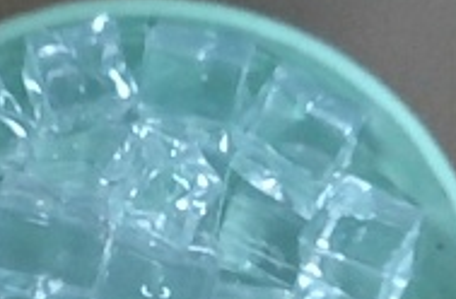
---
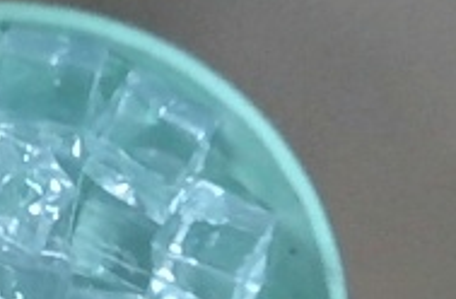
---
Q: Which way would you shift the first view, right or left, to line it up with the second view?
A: left
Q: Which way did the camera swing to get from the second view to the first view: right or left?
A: left
